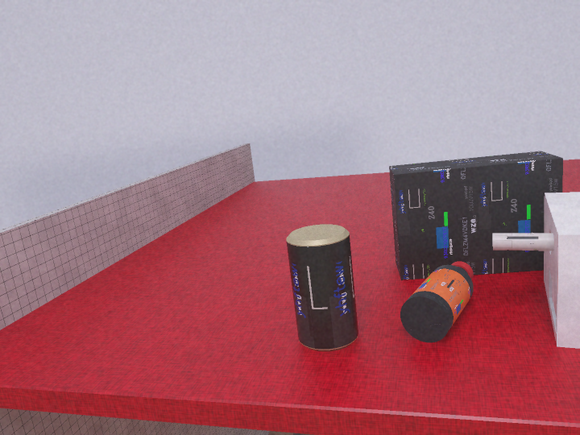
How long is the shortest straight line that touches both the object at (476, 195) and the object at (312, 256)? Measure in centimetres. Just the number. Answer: 14.5
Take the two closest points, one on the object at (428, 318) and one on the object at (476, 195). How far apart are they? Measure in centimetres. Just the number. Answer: 4.4
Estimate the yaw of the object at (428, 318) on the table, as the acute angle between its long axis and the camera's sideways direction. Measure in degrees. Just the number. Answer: 56
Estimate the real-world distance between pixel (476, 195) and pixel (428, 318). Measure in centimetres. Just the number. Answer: 21.3
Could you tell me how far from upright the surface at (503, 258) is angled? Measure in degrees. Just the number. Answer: 0
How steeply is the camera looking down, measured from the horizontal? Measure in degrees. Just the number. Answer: 14
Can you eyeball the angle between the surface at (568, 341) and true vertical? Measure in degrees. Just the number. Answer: 0
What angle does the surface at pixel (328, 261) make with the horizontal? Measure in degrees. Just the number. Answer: 90
